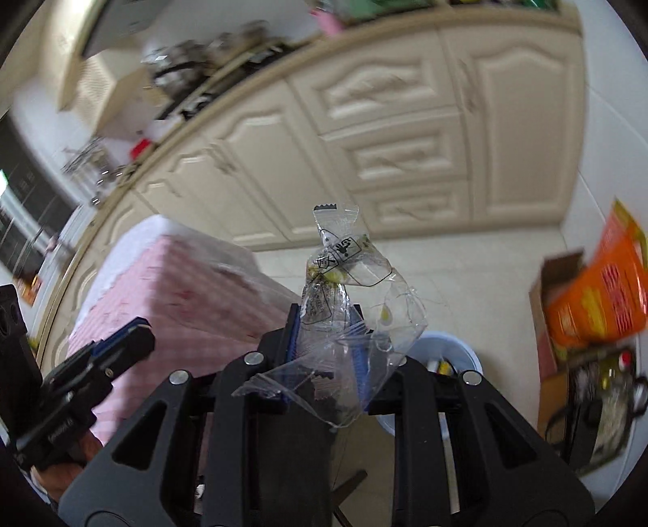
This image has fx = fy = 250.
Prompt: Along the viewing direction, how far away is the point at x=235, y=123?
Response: roughly 696 millimeters

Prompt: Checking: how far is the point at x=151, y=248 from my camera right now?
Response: roughly 301 millimeters

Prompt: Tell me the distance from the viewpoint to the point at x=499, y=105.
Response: roughly 436 millimeters

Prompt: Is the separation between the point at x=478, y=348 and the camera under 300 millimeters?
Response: no

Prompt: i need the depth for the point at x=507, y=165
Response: roughly 566 millimeters

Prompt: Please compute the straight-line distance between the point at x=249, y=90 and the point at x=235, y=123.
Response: roughly 140 millimeters

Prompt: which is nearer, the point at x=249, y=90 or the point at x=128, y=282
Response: the point at x=128, y=282

